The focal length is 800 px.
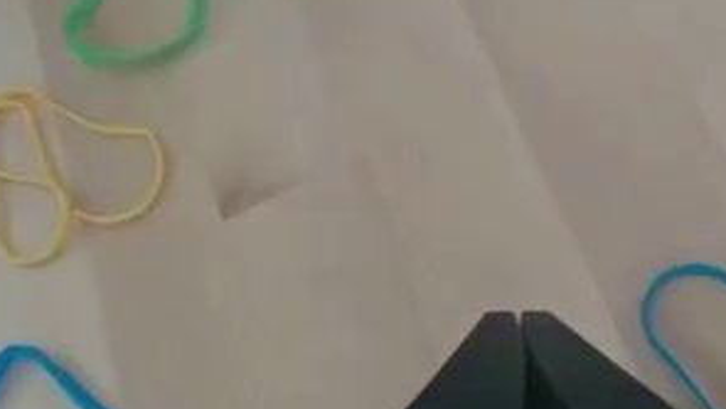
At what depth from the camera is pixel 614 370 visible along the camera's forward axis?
8.4 centimetres

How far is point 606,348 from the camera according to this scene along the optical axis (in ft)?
0.666

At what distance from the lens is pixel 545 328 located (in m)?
0.098

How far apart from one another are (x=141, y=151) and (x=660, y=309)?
169mm

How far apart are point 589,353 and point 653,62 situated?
15.7 cm

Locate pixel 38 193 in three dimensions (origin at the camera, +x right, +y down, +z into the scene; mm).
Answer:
(-107, -3, 277)

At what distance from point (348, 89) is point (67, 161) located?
99mm

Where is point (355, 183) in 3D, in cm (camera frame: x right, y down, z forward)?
(-0.2, -0.6, 24.1)

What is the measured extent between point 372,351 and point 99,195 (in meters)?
0.108

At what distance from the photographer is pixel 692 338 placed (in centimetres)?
19.7

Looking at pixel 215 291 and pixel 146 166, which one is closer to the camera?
pixel 215 291

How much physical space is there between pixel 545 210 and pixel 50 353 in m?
0.158

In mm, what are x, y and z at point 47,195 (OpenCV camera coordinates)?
(-103, -3, 275)

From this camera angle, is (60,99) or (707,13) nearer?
(707,13)

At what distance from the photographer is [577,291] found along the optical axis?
0.210 meters

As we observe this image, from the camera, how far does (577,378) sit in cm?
8.2

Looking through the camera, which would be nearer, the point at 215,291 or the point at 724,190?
the point at 724,190

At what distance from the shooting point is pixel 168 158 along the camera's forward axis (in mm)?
265

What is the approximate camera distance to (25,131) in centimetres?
28.7

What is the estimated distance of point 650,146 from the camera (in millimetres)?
216

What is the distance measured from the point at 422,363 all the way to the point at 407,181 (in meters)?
0.054

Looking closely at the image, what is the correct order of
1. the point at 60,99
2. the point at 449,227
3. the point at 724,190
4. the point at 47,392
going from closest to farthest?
the point at 724,190, the point at 449,227, the point at 47,392, the point at 60,99

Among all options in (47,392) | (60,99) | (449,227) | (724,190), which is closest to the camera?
(724,190)
